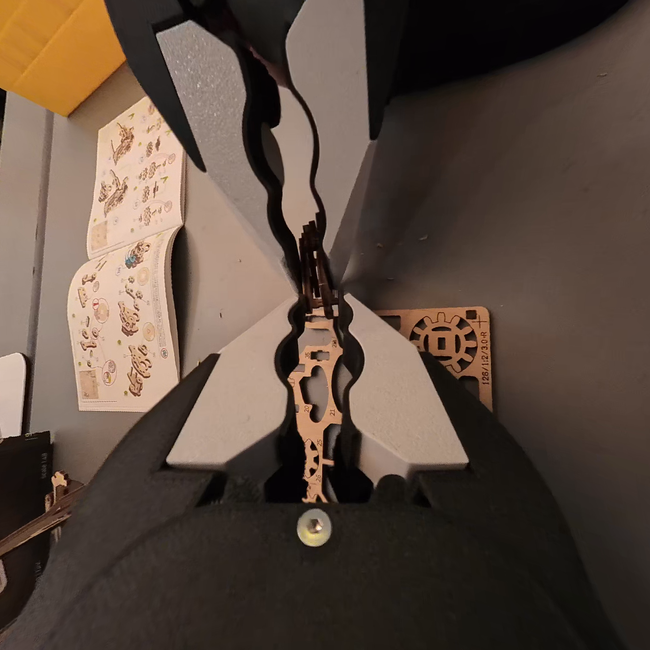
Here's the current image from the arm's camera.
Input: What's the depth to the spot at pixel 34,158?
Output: The distance from the camera to the spot at pixel 34,158 comes out to 40.6 centimeters.
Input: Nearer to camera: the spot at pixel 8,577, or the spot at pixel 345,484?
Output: Of the two, the spot at pixel 8,577 and the spot at pixel 345,484, the one nearest the camera is the spot at pixel 345,484.
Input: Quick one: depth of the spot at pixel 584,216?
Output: The distance from the camera to the spot at pixel 584,216 comes out to 12.5 centimeters.
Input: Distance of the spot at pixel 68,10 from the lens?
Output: From the viewpoint of this photo, the spot at pixel 68,10 is 26.8 centimeters away.
